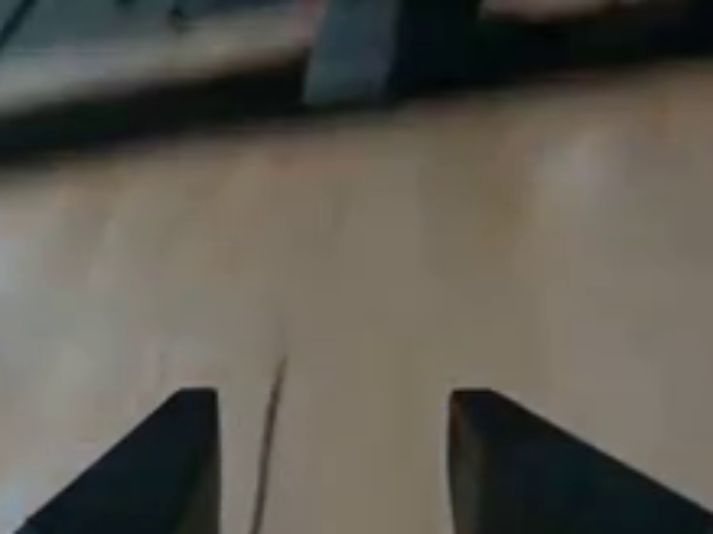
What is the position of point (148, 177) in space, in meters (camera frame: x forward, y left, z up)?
(0.625, 0.127, 0.054)

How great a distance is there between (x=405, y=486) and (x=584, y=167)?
23.1cm

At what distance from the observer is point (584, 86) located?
0.63m

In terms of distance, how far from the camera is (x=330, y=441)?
0.41 m

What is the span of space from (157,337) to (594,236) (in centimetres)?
20.7

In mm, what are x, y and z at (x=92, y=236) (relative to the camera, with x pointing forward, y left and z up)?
(579, 149, 18)

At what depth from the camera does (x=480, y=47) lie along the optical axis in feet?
2.13

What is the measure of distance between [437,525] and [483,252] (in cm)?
16.9

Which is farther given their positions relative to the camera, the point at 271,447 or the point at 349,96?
the point at 349,96

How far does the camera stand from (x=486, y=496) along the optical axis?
9.4 cm

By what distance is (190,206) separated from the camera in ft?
1.93

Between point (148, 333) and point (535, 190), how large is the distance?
20.6 cm

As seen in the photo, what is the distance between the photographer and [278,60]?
0.70 meters

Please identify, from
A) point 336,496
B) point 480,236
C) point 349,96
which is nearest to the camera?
point 336,496

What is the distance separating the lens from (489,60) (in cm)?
63.5

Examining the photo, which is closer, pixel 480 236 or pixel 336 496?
pixel 336 496

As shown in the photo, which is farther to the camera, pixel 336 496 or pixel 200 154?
pixel 200 154

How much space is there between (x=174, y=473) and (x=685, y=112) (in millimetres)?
543

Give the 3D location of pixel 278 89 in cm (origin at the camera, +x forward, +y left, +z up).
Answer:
(66.3, 5.1, 11.2)

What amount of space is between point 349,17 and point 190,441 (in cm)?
64.0

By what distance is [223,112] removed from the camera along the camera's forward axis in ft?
2.13

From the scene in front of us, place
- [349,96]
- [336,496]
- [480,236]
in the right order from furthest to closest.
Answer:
[349,96]
[480,236]
[336,496]

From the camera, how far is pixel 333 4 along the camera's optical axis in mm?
731
